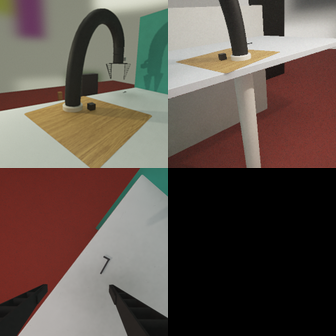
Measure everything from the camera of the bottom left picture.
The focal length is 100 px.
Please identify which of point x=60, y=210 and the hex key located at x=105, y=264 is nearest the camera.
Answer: The hex key located at x=105, y=264 is nearer the lens.
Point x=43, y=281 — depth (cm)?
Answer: Close to 115.5 cm.
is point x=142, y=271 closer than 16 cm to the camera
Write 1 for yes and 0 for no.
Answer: 0
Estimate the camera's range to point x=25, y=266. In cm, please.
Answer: Somewhere near 113.8 cm.
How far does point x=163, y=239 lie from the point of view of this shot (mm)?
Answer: It's about 200 mm away.
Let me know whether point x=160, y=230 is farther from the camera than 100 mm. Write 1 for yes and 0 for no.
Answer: 1
